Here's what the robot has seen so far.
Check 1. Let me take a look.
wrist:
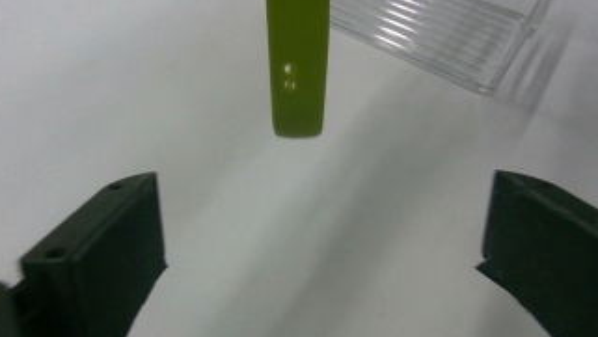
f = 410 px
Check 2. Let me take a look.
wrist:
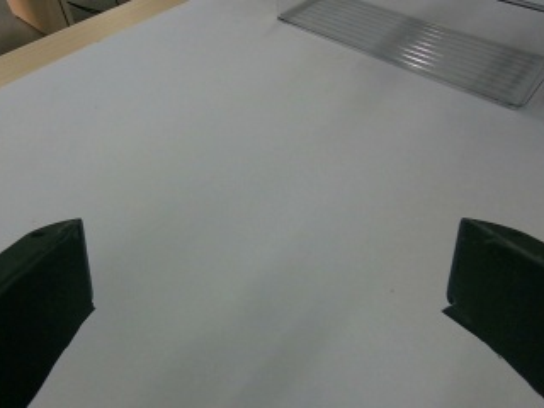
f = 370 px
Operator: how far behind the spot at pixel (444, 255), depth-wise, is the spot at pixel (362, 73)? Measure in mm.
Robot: 118 millimetres
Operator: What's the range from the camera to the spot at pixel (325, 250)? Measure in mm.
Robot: 228 millimetres
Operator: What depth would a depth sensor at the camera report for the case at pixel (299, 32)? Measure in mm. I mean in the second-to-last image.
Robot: 96 millimetres
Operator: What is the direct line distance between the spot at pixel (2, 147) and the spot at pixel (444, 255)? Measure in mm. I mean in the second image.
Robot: 320 millimetres
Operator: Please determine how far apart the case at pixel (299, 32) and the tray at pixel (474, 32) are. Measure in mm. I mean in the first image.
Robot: 243 millimetres
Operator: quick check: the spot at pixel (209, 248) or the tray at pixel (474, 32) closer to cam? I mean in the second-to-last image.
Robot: the spot at pixel (209, 248)
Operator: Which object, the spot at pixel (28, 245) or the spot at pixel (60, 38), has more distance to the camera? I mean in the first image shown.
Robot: the spot at pixel (60, 38)
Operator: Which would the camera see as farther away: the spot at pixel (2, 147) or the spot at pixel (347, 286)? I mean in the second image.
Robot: the spot at pixel (2, 147)
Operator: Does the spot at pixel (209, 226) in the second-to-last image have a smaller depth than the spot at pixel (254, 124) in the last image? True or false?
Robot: true
